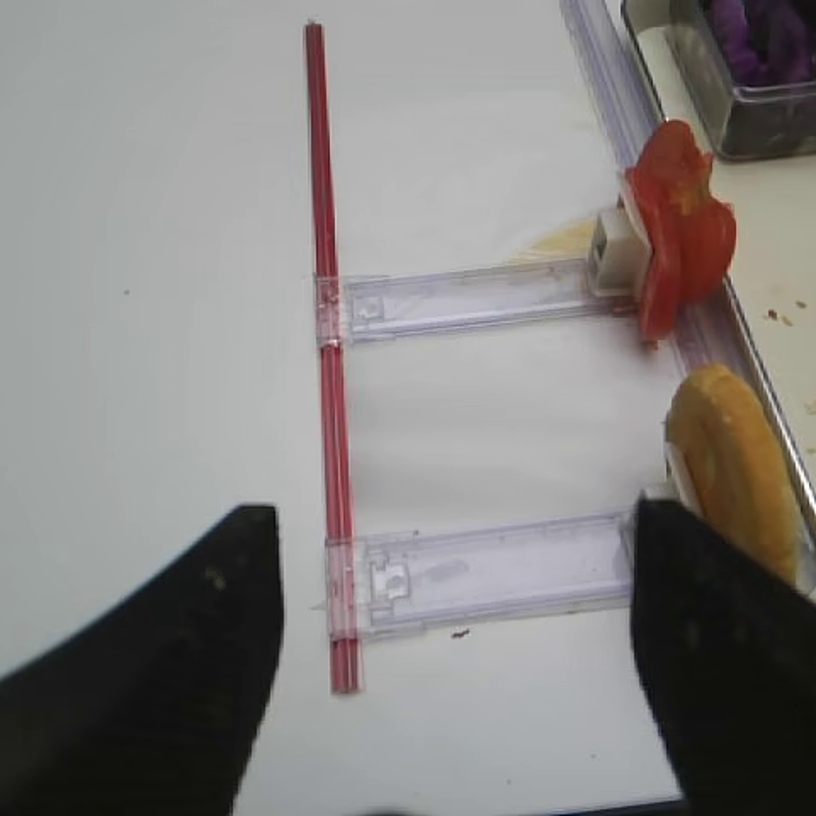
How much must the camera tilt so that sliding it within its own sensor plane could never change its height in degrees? 30
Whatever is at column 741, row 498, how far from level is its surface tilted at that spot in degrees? 85
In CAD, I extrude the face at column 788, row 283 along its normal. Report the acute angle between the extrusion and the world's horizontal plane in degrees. 90
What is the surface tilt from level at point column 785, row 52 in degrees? 19
